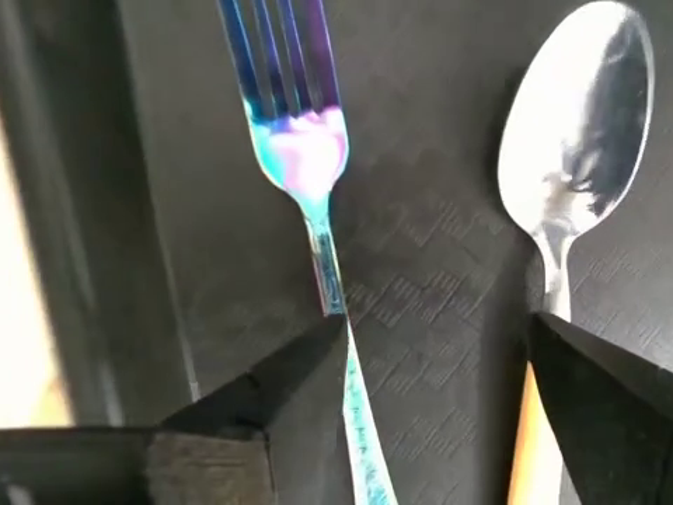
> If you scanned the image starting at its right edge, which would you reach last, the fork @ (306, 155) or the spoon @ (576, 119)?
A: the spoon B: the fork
B
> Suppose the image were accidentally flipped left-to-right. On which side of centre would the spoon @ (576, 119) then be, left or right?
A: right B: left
B
